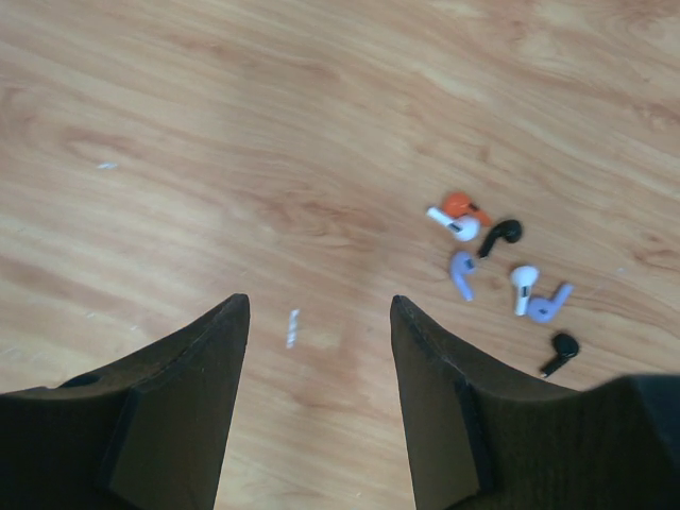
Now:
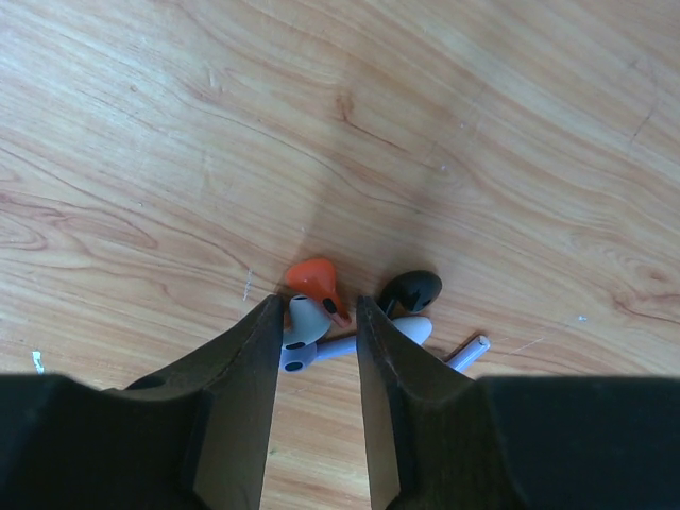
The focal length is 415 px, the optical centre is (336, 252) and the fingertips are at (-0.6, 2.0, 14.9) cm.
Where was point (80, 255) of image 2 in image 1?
[343, 238]
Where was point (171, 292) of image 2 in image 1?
[389, 261]
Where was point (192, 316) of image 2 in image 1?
[397, 277]
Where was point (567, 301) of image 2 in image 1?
[609, 257]
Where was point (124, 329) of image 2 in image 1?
[355, 290]
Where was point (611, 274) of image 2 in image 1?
[628, 238]
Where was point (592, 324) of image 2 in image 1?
[628, 274]
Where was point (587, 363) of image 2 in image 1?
[633, 305]
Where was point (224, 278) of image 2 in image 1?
[419, 249]
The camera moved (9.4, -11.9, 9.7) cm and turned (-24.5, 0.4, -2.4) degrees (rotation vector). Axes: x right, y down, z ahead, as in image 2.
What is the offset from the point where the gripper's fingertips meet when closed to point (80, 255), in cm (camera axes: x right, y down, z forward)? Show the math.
Same point in image 1: (343, 238)
Lens distortion: small
Without the rotation = (343, 238) rotated by (24.5, -0.4, 2.4) degrees = (345, 46)
Parallax in x = 345 - 80 = 265 px
Pixels from centre = 345 - 336 = 9 px
Depth = (focal length * move right - pixels from centre * move ahead) / parallax = (415 * 9.4 - 9 * 9.7) / 265 = (3901 - 87.3) / 265 = 3813.7 / 265 = 14.4 cm
Right of the camera = (x - centre x) * depth / focal length = (80 - 336) * 14.4 / 415 = -8.9 cm
Down from the camera = (y - centre y) * depth / focal length = (255 - 252) * 14.4 / 415 = 0.1 cm
Offset = (right, down, depth) - fingertips = (-8.9, 0.1, 14.4) - (-0.6, 2.0, 14.9) = (-8.3, -1.9, -0.5) cm
Would closing now pinch that exact spot? no
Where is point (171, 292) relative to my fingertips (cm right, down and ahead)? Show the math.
Same point in image 1: (389, 261)
Lens distortion: small
Without the rotation = (389, 261) rotated by (24.5, -0.4, 2.4) degrees = (394, 76)
Parallax in x = 394 - 171 = 223 px
Pixels from centre = 394 - 336 = 58 px
Depth = (focal length * move right - pixels from centre * move ahead) / parallax = (415 * 9.4 - 58 * 9.7) / 223 = (3901 - 562.6) / 223 = 3338.4 / 223 = 15.0 cm
Right of the camera = (x - centre x) * depth / focal length = (171 - 336) * 15.0 / 415 = -6.0 cm
Down from the camera = (y - centre y) * depth / focal length = (292 - 252) * 15.0 / 415 = 1.4 cm
Offset = (right, down, depth) - fingertips = (-6.0, 1.4, 15.0) - (-0.6, 2.0, 14.9) = (-5.4, -0.6, 0.1) cm
Would closing now pinch that exact spot? no
